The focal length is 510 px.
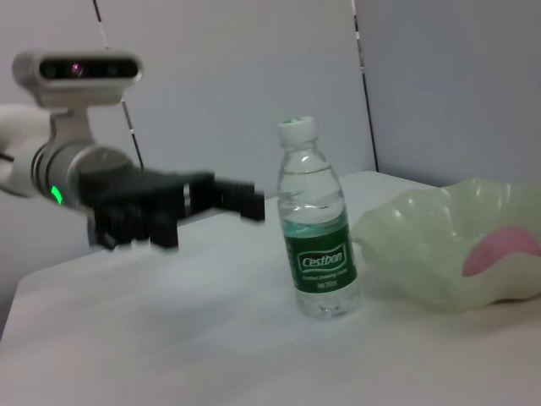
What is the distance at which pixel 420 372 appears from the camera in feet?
1.206

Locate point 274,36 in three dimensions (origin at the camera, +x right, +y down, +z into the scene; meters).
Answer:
(-0.003, -0.273, 0.838)

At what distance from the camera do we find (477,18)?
61.5 cm

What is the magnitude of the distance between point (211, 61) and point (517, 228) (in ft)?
1.810

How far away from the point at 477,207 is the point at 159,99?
1.648ft

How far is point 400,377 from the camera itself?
367 mm

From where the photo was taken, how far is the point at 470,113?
674 mm

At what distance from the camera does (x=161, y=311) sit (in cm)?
55.4

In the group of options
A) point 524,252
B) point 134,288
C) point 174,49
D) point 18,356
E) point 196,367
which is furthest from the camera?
point 174,49

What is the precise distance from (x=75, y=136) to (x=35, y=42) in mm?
428

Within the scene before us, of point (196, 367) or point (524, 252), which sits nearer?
point (524, 252)

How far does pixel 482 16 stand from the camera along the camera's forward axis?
1.985 ft

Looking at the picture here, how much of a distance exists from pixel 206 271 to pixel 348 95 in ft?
1.442

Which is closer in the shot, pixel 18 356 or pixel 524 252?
pixel 524 252

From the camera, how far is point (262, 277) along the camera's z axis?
581 mm

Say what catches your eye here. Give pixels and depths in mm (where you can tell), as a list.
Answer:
- pale green fruit plate (423, 246): 541 mm
- pink peach (500, 251)
- bottle (319, 246): 434 mm

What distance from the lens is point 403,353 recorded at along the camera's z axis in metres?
0.394

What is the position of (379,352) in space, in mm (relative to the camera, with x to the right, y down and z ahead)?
(81, 115, 400)
